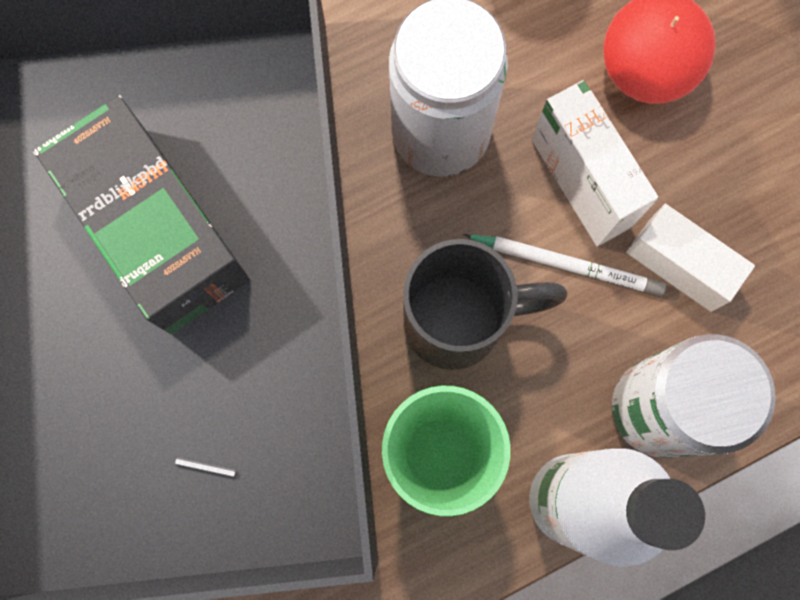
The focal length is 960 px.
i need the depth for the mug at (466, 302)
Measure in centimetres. Roughly 65.4 cm from the viewpoint.
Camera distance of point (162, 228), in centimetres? It's about 59.7 cm away.
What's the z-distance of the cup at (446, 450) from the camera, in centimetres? Roughly 63.6 cm.
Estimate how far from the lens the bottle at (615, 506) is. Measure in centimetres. Approximately 44.4 cm.
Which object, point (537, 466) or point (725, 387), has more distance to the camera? Point (537, 466) is farther.
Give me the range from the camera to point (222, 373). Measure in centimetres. 64.7 cm.
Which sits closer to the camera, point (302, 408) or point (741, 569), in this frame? Point (302, 408) is closer to the camera.
